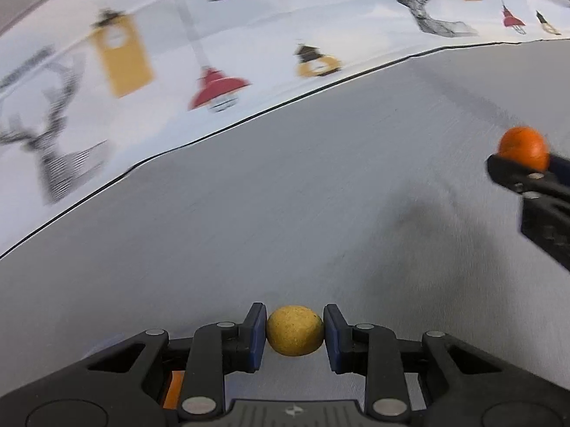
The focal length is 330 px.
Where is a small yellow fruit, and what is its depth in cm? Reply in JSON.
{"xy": [295, 328], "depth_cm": 12.8}
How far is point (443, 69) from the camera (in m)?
0.376
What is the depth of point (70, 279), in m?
0.279
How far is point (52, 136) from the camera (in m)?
0.341
